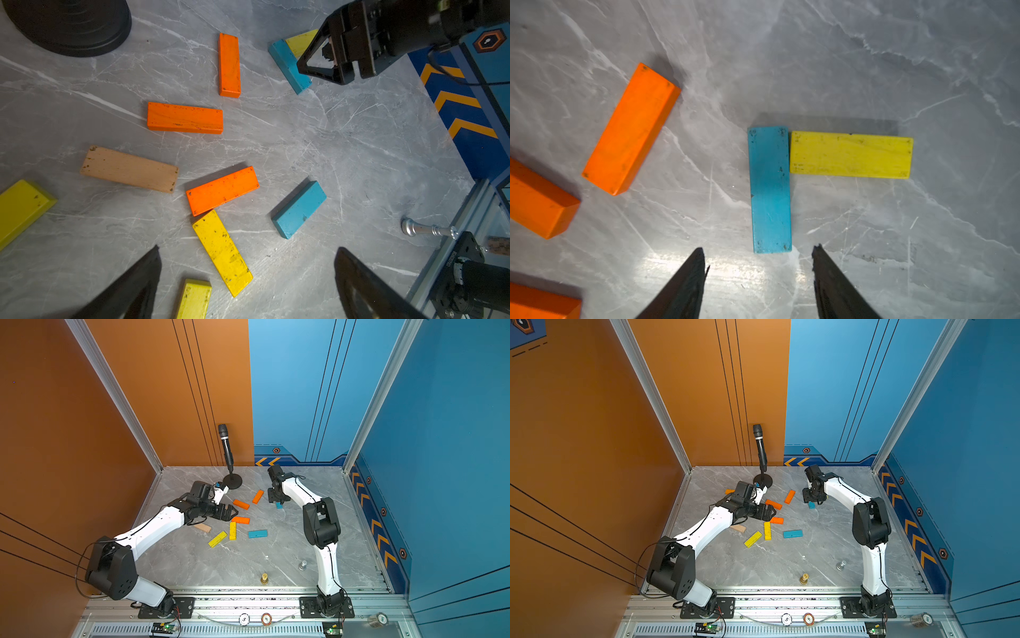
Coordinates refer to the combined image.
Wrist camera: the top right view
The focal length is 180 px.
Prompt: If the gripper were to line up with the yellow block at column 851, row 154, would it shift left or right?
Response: right

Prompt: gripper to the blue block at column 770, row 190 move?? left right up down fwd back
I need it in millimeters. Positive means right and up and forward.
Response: [7, 7, 46]

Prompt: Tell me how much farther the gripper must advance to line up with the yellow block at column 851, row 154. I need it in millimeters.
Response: 56

